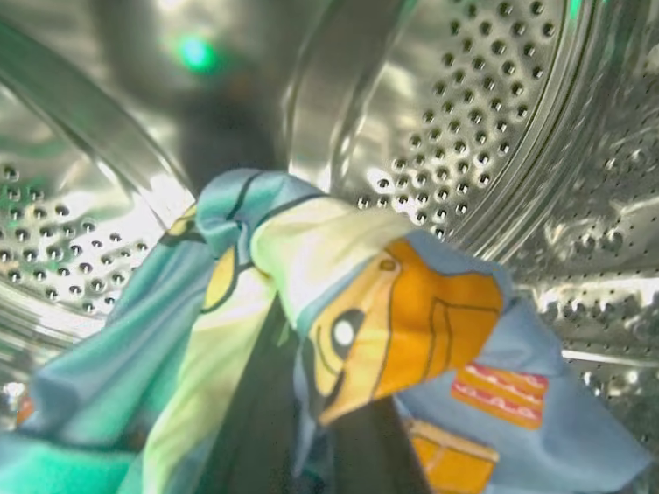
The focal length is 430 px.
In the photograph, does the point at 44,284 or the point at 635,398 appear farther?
the point at 44,284

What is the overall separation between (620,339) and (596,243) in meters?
0.061

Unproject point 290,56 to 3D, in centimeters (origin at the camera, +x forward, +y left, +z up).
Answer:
(25.7, 2.5, 11.9)

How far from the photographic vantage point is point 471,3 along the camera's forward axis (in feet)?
0.859

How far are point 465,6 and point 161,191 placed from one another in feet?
0.779

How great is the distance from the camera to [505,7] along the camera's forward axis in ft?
0.868

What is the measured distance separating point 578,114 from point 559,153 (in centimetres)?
3.0

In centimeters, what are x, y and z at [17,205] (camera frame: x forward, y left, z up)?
(28.5, 21.4, 2.8)

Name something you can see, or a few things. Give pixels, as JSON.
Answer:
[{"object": "clothes", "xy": [411, 327]}]

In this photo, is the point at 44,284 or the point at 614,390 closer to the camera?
the point at 614,390

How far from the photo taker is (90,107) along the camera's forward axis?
0.850 ft

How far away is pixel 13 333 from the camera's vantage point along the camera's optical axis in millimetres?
308

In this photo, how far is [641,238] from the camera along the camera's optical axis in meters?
0.243

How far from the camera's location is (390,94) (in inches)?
11.42

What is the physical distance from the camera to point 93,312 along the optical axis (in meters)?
0.328

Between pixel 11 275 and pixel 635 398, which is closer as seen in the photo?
pixel 635 398

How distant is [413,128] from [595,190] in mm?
127

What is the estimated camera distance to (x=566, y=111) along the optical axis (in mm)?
297
